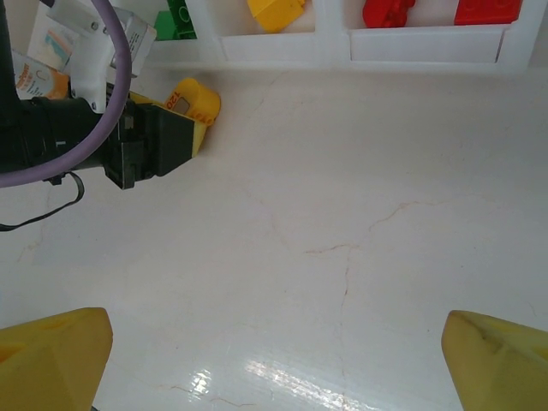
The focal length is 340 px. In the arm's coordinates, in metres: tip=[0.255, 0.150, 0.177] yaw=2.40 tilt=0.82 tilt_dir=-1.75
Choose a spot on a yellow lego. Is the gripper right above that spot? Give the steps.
Yellow lego: at (275, 14)
Where the gripper would land: (392, 295)
Offset right in the image ≈ -0.080 m
Offset up in the image ≈ 0.240 m
Image right, in the arm's axes = (cos(yaw), sin(yaw)) = (cos(2.40), sin(2.40)) = (-0.737, 0.675)
Image up, in the arm's axes = (-sin(yaw), cos(yaw)) = (-0.675, -0.737)
Move = offset right * image right + offset up * image up = -0.080 * (-0.737, 0.675) + 0.240 * (-0.675, -0.737) = (-0.103, -0.231) m
Target = tip + move = (0.255, 0.150) + (-0.103, -0.231) = (0.152, -0.081) m
Distance to move = sqrt((-0.103)^2 + (-0.231)^2) = 0.253 m
Lined up (within 0.02 m)? 0.253 >= 0.02, so no
